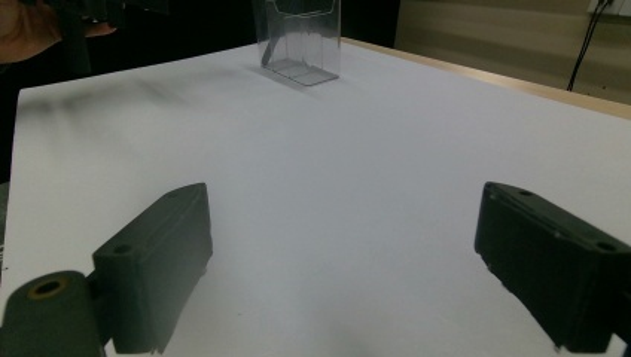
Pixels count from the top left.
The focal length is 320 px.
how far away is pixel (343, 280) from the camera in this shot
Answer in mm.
182 mm.
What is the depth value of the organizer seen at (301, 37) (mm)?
390 mm.
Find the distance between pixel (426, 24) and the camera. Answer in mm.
1530 mm.
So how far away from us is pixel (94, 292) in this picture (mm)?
62 mm.
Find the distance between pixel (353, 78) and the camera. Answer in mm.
438 mm.
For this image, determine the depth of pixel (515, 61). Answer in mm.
1343 mm.
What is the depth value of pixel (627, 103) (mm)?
1141 mm.
